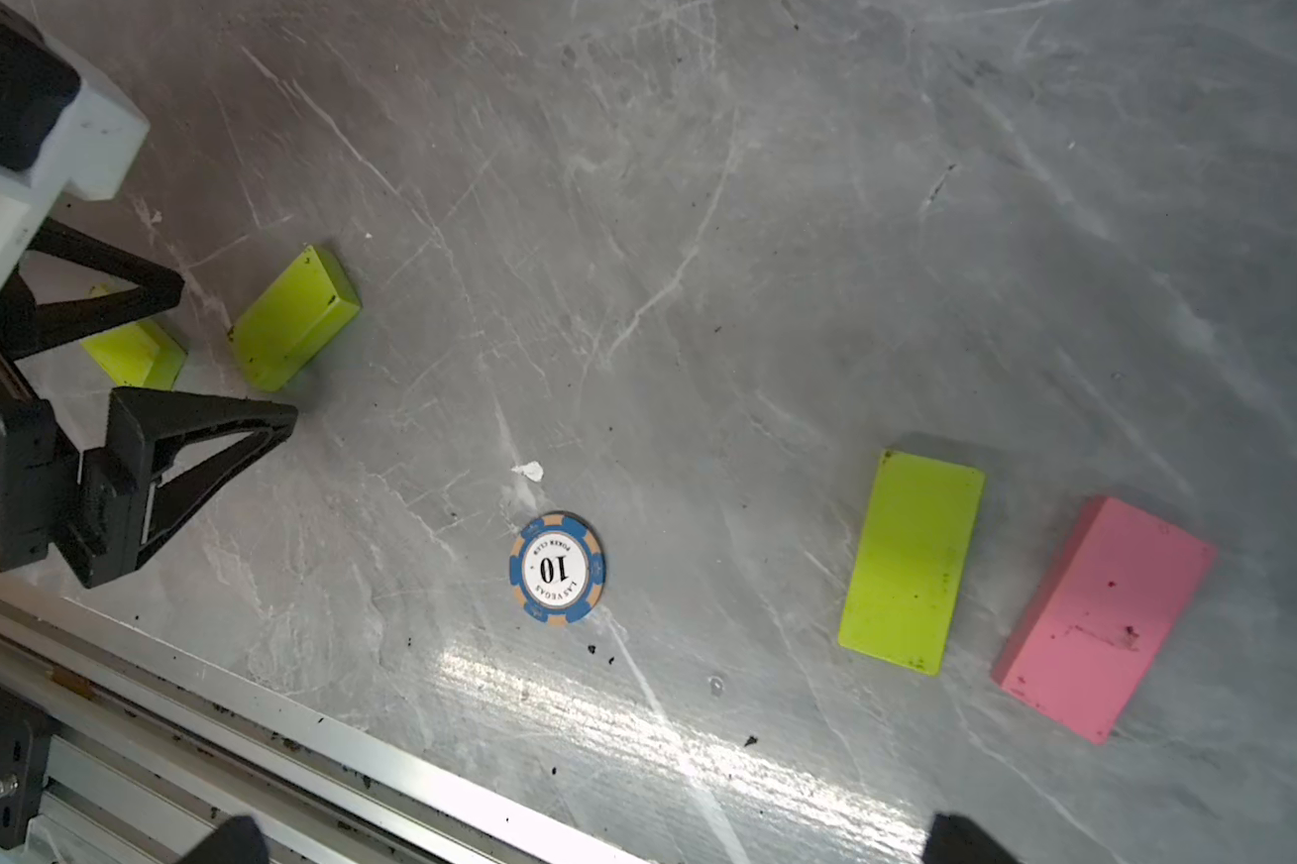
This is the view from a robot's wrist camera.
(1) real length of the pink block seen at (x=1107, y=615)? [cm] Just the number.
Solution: 6.0
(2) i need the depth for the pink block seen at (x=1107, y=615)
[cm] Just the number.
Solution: 18.7
